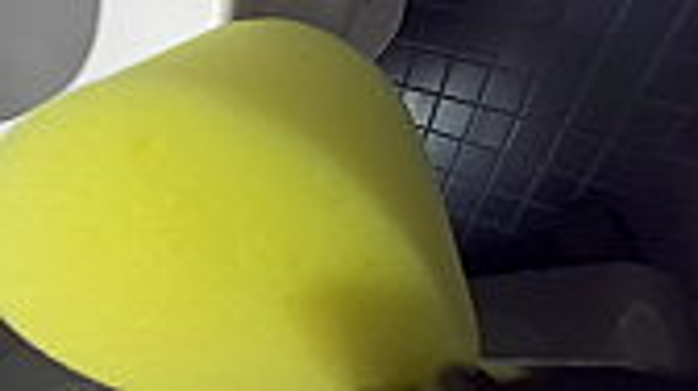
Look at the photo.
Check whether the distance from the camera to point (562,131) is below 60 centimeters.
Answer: Yes.
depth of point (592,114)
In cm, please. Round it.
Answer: 45 centimeters or so.
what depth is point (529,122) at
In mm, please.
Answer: Its depth is about 478 millimeters.
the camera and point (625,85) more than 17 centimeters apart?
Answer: Yes.
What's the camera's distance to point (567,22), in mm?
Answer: The depth is 428 millimeters.
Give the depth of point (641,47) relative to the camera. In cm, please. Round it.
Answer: Its depth is about 41 centimeters.
